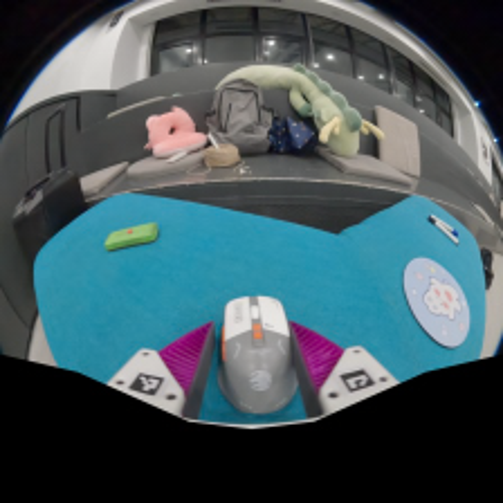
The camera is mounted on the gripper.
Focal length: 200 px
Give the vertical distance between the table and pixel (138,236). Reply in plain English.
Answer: Its height is 1.8 cm.
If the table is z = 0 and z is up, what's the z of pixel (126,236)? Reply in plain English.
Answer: Its height is 2.0 cm.
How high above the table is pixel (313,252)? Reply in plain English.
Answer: Its height is 0.0 cm.
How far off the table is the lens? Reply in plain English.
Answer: It's 18.7 cm up.
